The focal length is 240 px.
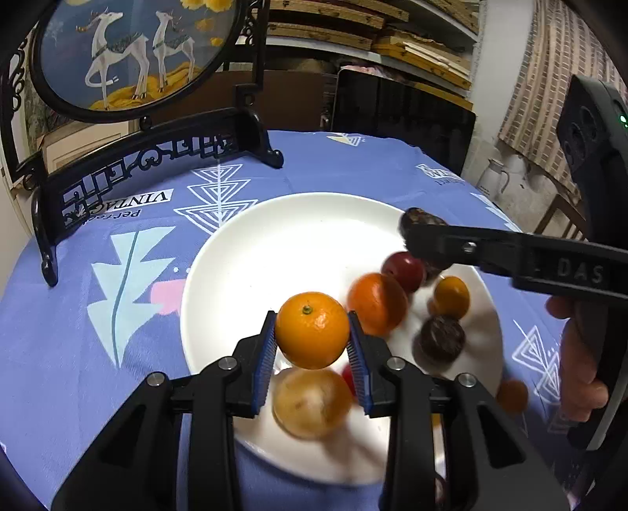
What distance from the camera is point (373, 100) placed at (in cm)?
93.3

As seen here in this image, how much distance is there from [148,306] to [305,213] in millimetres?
174

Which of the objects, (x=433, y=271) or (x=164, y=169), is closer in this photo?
(x=433, y=271)

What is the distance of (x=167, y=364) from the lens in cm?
13.8

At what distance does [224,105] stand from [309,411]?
1.113 meters

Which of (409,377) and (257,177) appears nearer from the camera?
(409,377)

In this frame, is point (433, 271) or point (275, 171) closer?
point (433, 271)

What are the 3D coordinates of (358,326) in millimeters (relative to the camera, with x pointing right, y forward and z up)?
(21, 103, -30)

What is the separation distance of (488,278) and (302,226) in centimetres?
24.4

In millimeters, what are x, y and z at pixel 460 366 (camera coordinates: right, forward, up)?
(122, 154, -87)

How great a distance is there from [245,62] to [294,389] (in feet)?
3.896

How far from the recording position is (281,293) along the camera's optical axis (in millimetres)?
192

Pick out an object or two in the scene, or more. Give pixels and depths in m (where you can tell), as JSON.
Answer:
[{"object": "white plate", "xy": [220, 283], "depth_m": 0.171}, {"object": "orange", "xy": [312, 329], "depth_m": 0.096}, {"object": "framed deer screen", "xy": [134, 51]}, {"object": "blue cloth", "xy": [98, 374]}]

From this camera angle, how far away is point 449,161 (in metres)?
1.272

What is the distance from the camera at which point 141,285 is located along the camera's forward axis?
0.588 feet

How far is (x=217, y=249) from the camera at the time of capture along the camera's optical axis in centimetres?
17.9

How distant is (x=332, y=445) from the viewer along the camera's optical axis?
10.8 cm

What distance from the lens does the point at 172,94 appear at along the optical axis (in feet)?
0.736
